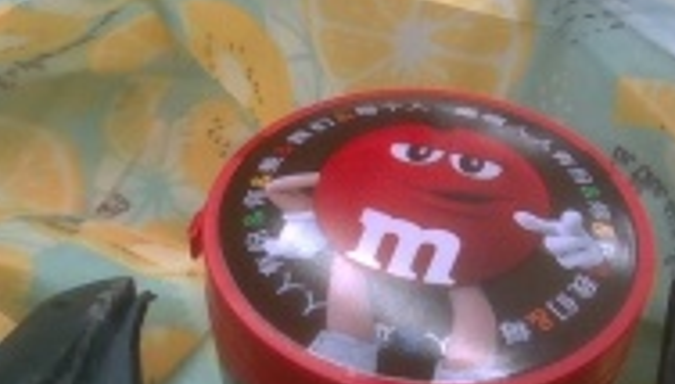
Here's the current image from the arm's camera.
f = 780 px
does the camera sit more than 7 cm from point [666, 148]
Answer yes or no. yes
Estimate the camera's range to the red-lidded candy tub at [421, 317]. (Use can't see it if it's out of view.) 10.4 cm
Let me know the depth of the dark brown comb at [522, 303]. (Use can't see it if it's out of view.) can't see it
